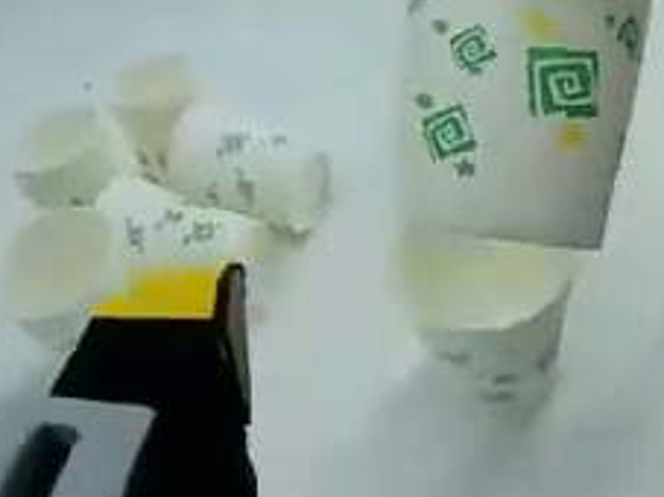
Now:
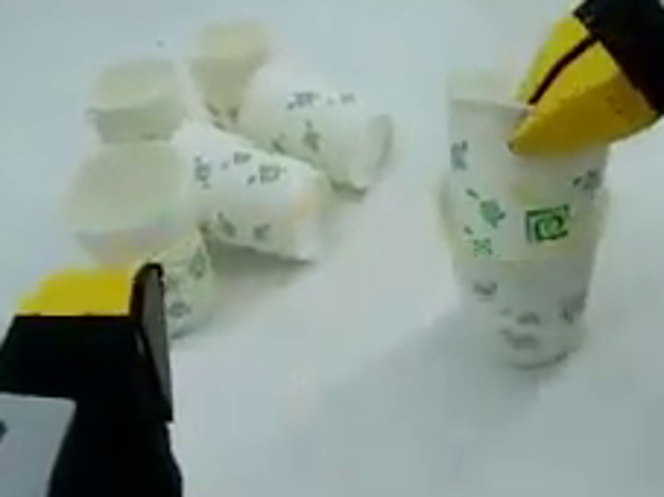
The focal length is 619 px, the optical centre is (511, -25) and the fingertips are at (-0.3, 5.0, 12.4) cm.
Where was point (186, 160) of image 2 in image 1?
[116, 225]
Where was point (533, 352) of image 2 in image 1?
[509, 410]
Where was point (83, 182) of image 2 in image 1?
[17, 253]
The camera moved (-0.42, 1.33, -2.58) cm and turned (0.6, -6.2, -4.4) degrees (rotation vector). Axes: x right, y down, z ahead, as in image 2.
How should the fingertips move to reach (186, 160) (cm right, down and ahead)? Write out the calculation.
Same point in image 1: (116, 225)
Lens distortion: too large to triangulate
Estimated depth ≈ 26.8 cm
Right of the camera ≈ -16.2 cm
Down from the camera ≈ 9.3 cm
Offset = (right, down, depth) - fingertips = (-16.2, 9.3, 26.8) - (-0.3, 5.0, 12.4) = (-15.9, 4.3, 14.4) cm
Is that point where the fingertips would close? no
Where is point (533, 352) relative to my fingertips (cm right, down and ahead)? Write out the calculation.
Same point in image 1: (509, 410)
Lens distortion: too large to triangulate
Estimated depth ≈ 23.8 cm
Right of the camera ≈ 1.0 cm
Down from the camera ≈ 16.8 cm
Offset = (right, down, depth) - fingertips = (1.0, 16.8, 23.8) - (-0.3, 5.0, 12.4) = (1.3, 11.8, 11.4) cm
Is that point where the fingertips would close? no
